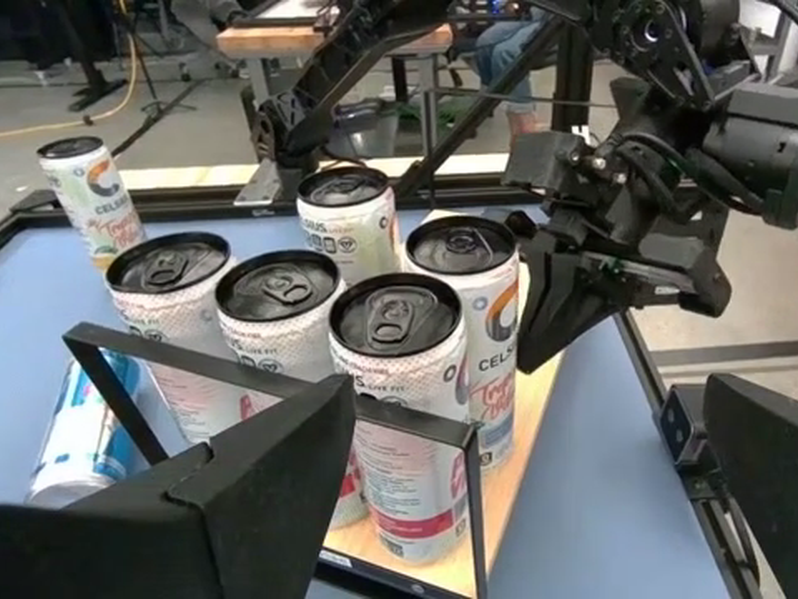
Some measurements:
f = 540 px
Q: How far sideways, vertically and forward or back is the blue can at (88, 450) from the tool tip?
A: left 271 mm, down 155 mm, forward 200 mm
Q: Exercise: find the lateral displacement from the fingertips to the pale can at (163, 277).
A: left 155 mm
Q: do i go right to grab the newest can at (399, 346)?
A: no
